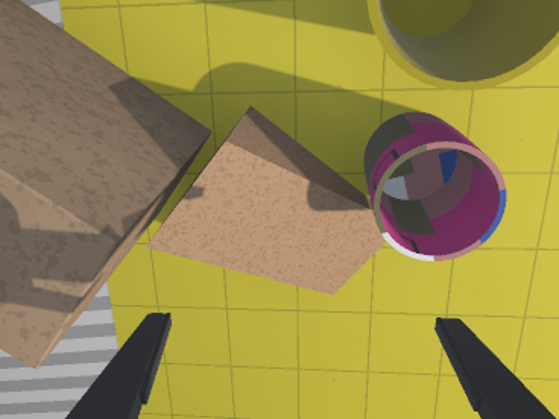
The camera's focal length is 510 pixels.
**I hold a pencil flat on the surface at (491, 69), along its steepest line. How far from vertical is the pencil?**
roughly 8 deg

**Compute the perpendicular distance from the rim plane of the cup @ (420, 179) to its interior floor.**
roughly 6.5 cm

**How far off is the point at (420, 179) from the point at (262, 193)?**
roughly 9.7 cm

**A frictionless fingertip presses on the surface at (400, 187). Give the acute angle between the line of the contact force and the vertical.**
roughly 0 deg

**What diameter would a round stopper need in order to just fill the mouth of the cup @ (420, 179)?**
roughly 4.7 cm

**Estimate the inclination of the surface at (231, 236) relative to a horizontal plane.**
roughly 36 deg

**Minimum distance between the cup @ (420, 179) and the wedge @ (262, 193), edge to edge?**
roughly 0.5 cm

